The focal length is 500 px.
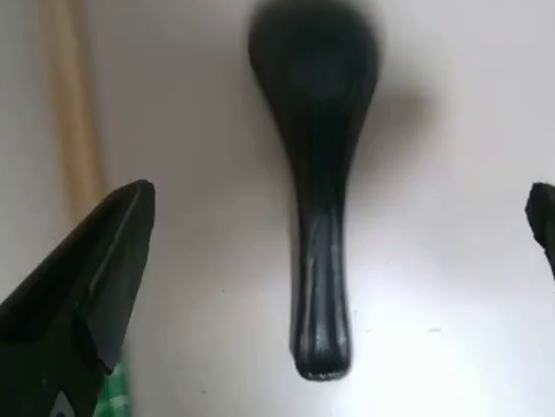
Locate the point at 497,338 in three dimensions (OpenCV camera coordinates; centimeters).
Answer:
(9.8, 5.8, 21.3)

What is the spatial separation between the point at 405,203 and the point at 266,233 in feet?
0.194

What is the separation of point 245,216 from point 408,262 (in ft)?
0.236

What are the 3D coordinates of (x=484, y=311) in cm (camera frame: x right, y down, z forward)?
(9.1, 4.5, 21.2)

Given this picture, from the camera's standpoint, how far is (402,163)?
0.647ft

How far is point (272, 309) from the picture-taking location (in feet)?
0.686

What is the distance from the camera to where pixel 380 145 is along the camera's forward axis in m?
0.196

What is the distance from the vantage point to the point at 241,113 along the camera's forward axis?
196 millimetres

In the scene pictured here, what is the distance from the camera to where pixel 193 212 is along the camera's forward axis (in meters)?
0.204

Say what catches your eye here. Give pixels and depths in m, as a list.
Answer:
- black spoon [313,239]: 0.191 m

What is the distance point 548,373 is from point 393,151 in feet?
0.413

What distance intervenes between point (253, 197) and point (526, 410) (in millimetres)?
157

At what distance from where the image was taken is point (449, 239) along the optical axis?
0.677 feet

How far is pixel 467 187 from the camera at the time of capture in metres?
0.197

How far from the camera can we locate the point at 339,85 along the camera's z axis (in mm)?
179
